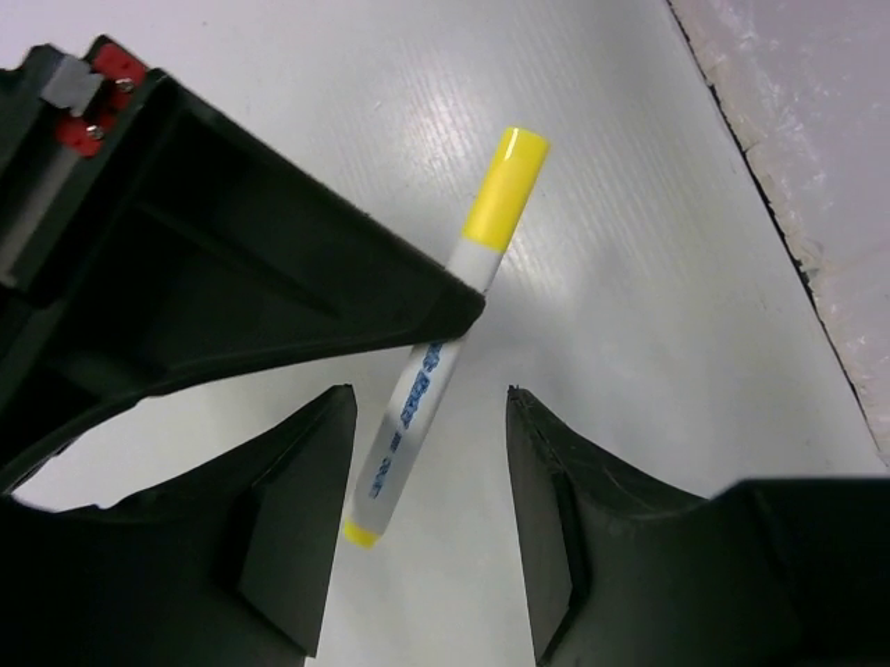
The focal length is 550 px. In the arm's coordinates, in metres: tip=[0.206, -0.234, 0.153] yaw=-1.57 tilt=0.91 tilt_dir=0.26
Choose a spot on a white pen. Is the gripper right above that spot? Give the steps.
White pen: at (511, 177)
Spot straight below the gripper: (427, 401)
Error right in the image ≈ 0.024 m
Error up in the image ≈ 0.058 m
Image right, in the arm's axes = (cos(yaw), sin(yaw)) = (cos(-1.57), sin(-1.57)) = (0.001, -1.000)
Image up, in the arm's axes = (-sin(yaw), cos(yaw)) = (1.000, 0.001)
Move = error right * image right + error up * image up = 0.024 * (0.001, -1.000) + 0.058 * (1.000, 0.001) = (0.058, -0.024) m
New position = tip + move = (0.206, -0.234) + (0.058, -0.024) = (0.264, -0.258) m
Length of the move = sqrt(0.058^2 + (-0.024)^2) = 0.063 m
Lined up (within 0.02 m)? 0.063 >= 0.02, so no
